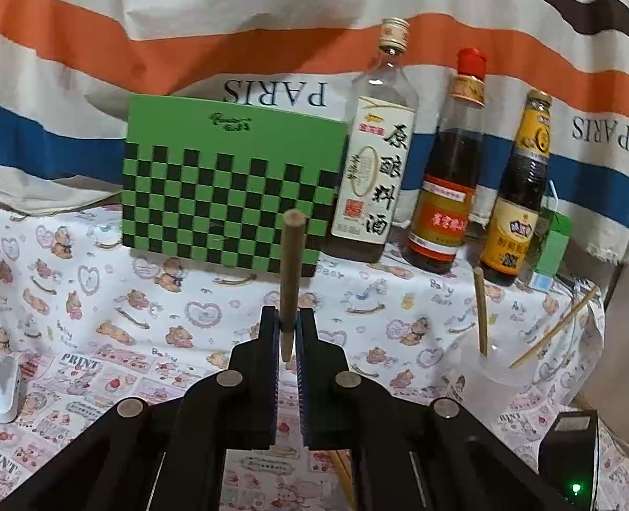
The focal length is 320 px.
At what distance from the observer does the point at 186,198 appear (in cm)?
23.5

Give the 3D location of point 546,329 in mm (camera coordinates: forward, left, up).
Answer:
(373, -346, -115)

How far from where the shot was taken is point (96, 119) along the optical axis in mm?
252

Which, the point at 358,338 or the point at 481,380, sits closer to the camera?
the point at 481,380

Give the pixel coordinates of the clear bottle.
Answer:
[375,157]

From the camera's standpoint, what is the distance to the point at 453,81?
29.3cm

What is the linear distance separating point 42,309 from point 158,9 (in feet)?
1.219

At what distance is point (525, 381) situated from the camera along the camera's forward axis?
25.9cm

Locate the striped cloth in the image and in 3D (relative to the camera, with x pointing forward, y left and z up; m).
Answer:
(232, 15), at (0.232, 0.073, 0.225)

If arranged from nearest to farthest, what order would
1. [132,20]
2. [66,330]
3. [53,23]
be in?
1. [53,23]
2. [132,20]
3. [66,330]

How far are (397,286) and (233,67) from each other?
29.0 centimetres

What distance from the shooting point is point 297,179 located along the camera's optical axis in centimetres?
23.9

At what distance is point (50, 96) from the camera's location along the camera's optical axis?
0.206 metres

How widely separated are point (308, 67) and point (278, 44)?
2.16 inches

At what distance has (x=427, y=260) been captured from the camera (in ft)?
1.126

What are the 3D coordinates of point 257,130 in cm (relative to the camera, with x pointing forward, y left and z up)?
(22.0, 4.1, 9.2)

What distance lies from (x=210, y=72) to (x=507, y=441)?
0.539m

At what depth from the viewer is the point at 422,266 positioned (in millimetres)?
348

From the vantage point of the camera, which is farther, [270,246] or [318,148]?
[270,246]
